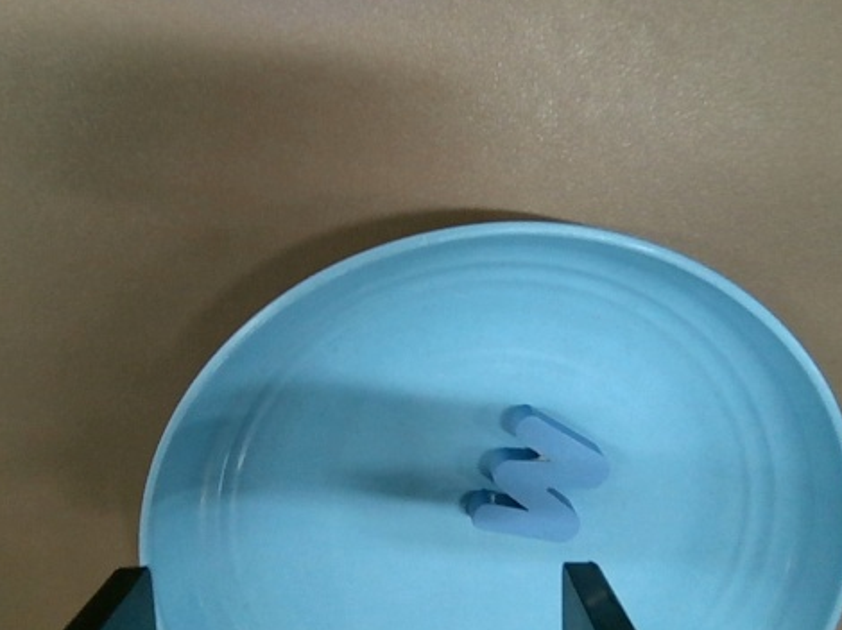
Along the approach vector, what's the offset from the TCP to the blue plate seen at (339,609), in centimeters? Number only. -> 4.8
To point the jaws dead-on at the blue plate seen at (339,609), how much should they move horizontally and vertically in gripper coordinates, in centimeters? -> left 0.9; down 3.6
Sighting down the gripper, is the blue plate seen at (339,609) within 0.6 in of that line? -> no
